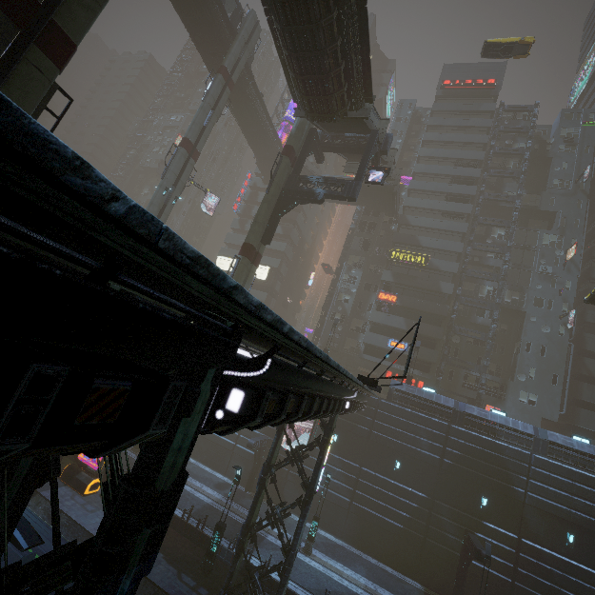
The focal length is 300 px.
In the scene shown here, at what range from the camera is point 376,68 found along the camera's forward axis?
6301cm

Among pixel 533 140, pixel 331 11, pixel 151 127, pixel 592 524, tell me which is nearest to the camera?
pixel 331 11

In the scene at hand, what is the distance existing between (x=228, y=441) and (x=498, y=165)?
174 ft

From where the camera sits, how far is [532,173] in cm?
4677

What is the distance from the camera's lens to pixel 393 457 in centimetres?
2657

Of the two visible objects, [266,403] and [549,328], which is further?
[549,328]

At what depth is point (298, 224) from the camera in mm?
52715

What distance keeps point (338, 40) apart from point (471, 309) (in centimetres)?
3526

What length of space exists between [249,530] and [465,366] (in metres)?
30.7

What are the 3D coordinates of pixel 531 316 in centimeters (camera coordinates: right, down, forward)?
(2914, 235, 3792)

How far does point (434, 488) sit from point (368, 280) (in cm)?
2732

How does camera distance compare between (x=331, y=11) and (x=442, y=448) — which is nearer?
(x=331, y=11)

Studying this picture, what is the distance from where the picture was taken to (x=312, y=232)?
199 ft

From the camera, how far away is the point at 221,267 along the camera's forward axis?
171 ft

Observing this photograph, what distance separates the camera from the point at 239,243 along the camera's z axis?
2094 inches

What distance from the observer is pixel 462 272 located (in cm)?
4080

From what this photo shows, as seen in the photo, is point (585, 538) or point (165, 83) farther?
point (165, 83)

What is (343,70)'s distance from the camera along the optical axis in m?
18.1

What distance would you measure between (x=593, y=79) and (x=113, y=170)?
95133 mm

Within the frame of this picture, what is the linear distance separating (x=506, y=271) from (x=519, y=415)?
58.8 feet

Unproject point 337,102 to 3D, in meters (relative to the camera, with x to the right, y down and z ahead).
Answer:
(2.51, -12.33, 19.17)

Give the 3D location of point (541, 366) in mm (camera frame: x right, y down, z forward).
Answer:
(28830, 8092, 36077)

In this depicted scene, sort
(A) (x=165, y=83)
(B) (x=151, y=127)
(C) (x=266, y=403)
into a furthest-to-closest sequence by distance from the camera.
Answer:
1. (A) (x=165, y=83)
2. (B) (x=151, y=127)
3. (C) (x=266, y=403)
